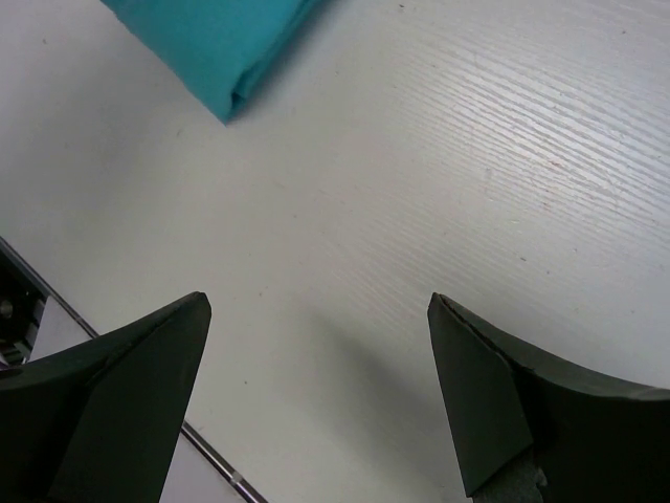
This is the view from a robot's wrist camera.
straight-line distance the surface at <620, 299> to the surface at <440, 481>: 14.7 cm
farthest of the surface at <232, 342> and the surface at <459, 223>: The surface at <232, 342>
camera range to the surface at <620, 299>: 20.4 cm
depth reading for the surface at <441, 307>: 13.6 cm
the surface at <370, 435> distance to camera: 26.6 cm
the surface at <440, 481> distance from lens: 24.8 cm
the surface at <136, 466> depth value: 9.6 cm
